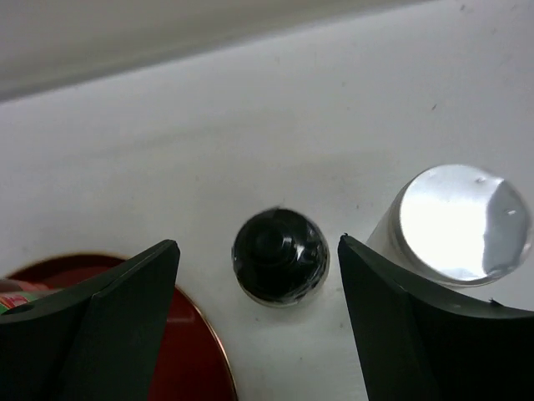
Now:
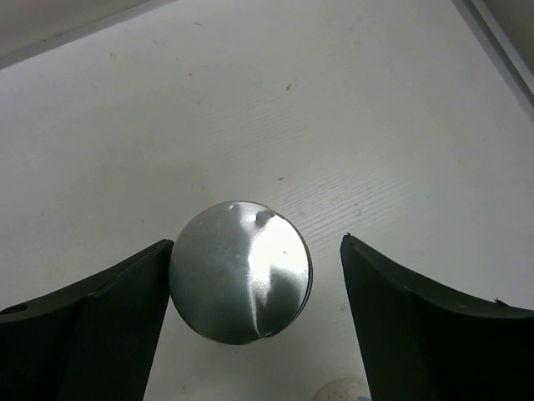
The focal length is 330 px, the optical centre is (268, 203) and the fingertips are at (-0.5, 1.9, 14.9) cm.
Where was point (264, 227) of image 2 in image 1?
[489, 188]
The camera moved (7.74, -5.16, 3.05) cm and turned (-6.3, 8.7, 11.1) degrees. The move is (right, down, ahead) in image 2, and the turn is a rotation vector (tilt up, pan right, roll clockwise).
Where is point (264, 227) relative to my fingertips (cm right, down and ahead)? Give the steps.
In image 1: (489, 188)
Lens distortion: small
With the camera's turn undone = (489, 188) rotated by (6.3, -8.7, -11.1) degrees = (416, 119)
Shift in x = 416 − 264 = 152 px
Pixels from centre = 416 − 268 = 148 px
Depth = (focal length × move right − pixels from centre × move ahead) / shift = (330 × 7.74 − 148 × 3.05) / 152 = (2554.2 − 451.4) / 152 = 2102.8 / 152 = 13.8 cm
Right of the camera = (x − centre x) × depth / focal length = (264 − 268) × 13.8 / 330 = -0.2 cm
Down from the camera = (y − centre y) × depth / focal length = (227 − 203) × 13.8 / 330 = 1.0 cm
From the fingertips = (right, down, depth) − fingertips = (-0.2, 1.0, 13.8) − (-0.5, 1.9, 14.9) = (0.3, -0.9, -1.1) cm
Between the fingers? maybe
